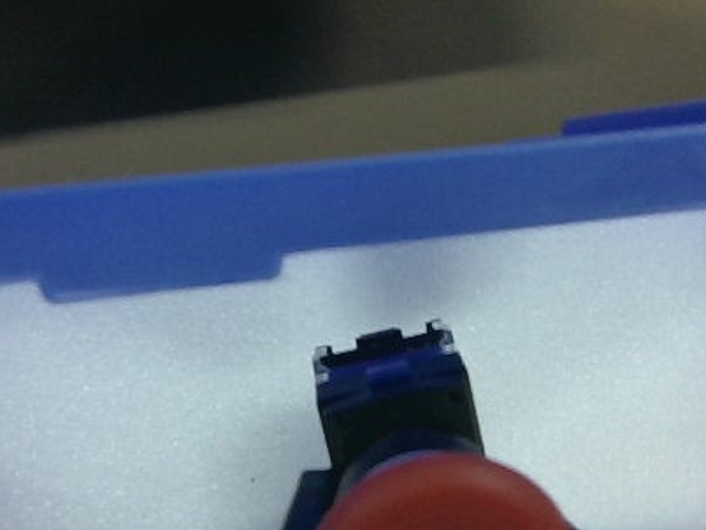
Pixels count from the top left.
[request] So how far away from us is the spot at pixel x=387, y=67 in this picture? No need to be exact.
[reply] 9 inches
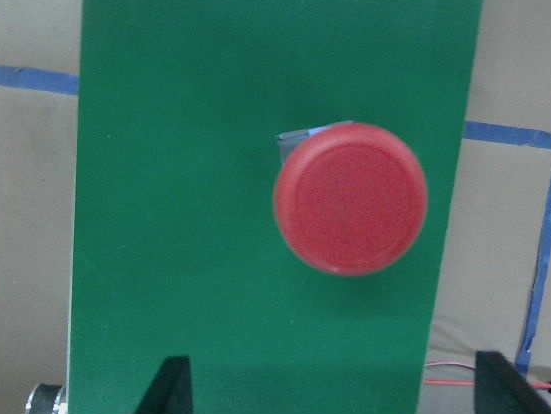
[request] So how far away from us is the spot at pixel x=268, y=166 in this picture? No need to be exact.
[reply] 7 inches
